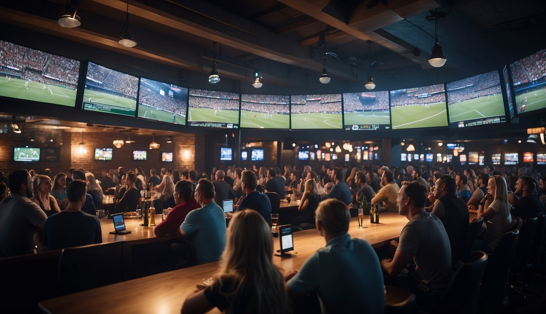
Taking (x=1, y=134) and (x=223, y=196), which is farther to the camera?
(x=1, y=134)

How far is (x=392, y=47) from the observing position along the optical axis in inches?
324

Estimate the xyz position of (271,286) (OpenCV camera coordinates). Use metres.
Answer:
(-0.01, 0.63, 1.58)

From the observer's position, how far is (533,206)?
4461 millimetres

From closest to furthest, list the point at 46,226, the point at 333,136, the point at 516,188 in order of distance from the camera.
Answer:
the point at 46,226
the point at 516,188
the point at 333,136

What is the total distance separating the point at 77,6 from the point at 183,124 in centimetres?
513

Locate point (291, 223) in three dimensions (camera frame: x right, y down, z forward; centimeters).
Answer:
(42, 152, 743)

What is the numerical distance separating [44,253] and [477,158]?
80.1 ft

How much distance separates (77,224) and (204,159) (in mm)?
10356

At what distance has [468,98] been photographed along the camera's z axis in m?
8.55

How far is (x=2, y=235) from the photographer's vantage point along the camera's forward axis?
3215mm

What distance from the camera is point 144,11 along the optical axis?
20.5 feet

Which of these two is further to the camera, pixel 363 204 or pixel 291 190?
pixel 291 190

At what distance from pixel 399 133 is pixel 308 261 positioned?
14.2 metres

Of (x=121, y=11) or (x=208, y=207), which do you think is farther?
(x=121, y=11)

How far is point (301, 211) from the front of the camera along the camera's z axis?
718 centimetres

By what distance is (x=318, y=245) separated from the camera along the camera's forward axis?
132 inches

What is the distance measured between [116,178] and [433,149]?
19.8 metres

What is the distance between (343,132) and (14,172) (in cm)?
1313

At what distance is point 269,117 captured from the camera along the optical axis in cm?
1139

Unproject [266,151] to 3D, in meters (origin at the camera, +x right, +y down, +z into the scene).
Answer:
(-0.36, -0.29, 17.39)

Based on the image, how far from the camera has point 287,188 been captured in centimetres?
1068

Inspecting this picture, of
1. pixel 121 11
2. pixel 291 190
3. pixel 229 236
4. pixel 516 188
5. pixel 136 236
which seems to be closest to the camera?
pixel 229 236
